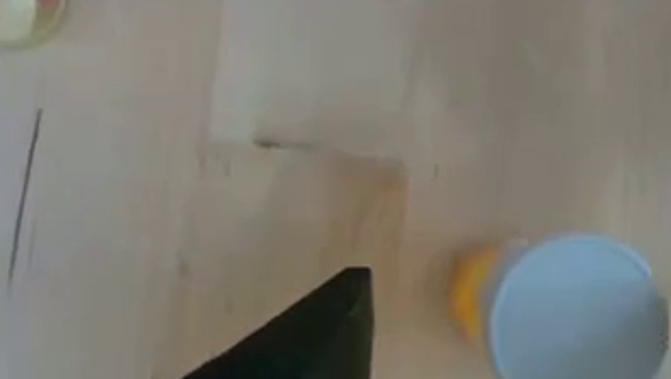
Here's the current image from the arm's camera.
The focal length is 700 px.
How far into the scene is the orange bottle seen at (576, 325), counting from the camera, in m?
0.090 meters
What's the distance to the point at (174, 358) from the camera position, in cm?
14.8 centimeters
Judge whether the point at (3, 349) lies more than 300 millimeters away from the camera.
no
